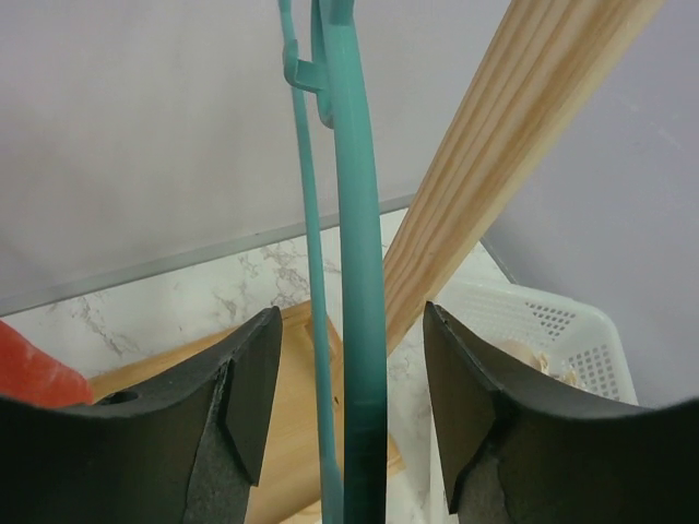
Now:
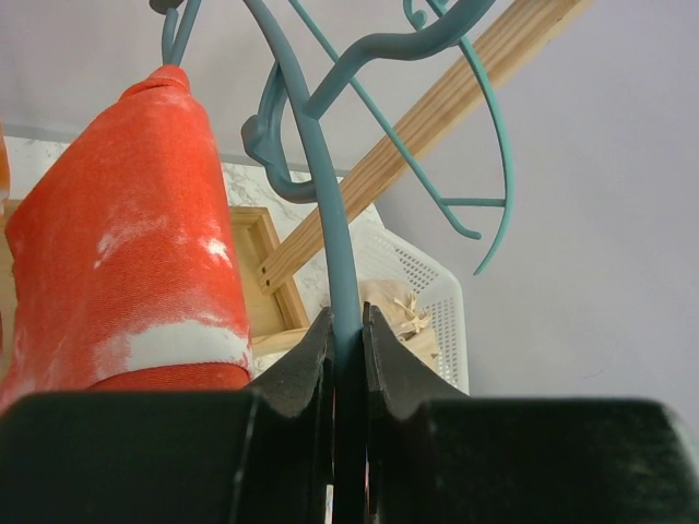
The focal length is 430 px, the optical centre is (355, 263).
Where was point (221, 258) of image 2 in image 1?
out of view
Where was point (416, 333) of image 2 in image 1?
hidden
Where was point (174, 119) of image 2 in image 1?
out of view
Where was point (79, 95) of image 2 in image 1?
[81, 241]
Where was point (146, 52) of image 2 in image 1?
[120, 175]
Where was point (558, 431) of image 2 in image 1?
on the gripper
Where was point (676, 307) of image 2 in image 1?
out of view
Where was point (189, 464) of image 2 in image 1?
on the gripper
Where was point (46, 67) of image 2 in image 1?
[32, 231]
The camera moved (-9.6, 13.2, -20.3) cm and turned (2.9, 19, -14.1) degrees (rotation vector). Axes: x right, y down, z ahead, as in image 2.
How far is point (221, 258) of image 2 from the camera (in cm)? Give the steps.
Same point in image 1: out of view, so can't triangulate
Depth by eye ≈ 19.3 cm
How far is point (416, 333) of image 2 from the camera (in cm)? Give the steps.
Same point in image 1: hidden, so can't triangulate
Depth by eye ≈ 74.9 cm
